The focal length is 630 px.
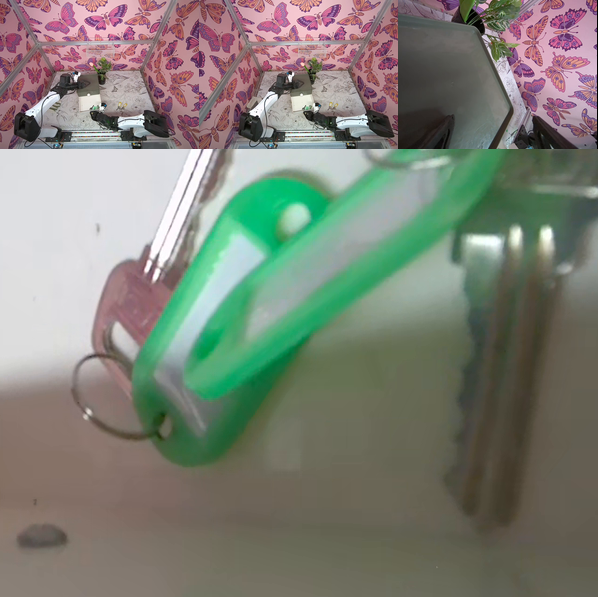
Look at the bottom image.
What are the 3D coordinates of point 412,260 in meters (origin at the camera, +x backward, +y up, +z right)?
(-0.095, 0.015, 0.014)

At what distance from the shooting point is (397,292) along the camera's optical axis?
0.332ft

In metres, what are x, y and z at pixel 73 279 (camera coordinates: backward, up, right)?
(-0.137, 0.019, -0.050)

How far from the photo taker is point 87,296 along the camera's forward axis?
0.440ft

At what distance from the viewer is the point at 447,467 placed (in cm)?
10.4

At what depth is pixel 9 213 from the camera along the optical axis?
15.0 cm

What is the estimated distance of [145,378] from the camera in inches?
4.66

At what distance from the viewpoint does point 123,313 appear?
0.126 m

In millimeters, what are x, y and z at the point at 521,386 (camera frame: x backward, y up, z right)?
(-96, -1, 26)

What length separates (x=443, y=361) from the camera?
3.96 inches

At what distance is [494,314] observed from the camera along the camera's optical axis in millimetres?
95

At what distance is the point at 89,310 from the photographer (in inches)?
5.27
